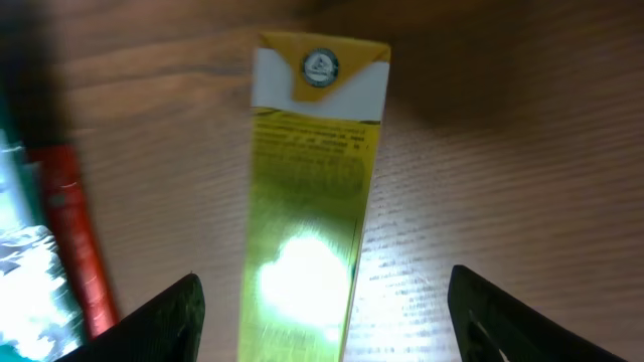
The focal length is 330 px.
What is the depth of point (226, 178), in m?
0.162
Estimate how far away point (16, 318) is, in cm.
16.4
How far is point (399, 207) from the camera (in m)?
0.154
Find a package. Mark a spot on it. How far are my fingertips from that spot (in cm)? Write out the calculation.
Where the fingertips would meet: pixel (318, 299), depth ≈ 9.5 cm
Package: pixel (320, 73), depth ≈ 9.4 cm
Ahead = object depth - fingertip depth = 9.4 - 9.5 = -0.1 cm
Right of the fingertips ≈ 0.1 cm
Down from the fingertips ≈ -6.5 cm
Distance = √(ahead² + right² + down²) = √((-0.1)² + 0.1² + (-6.5)²) = 6.5 cm
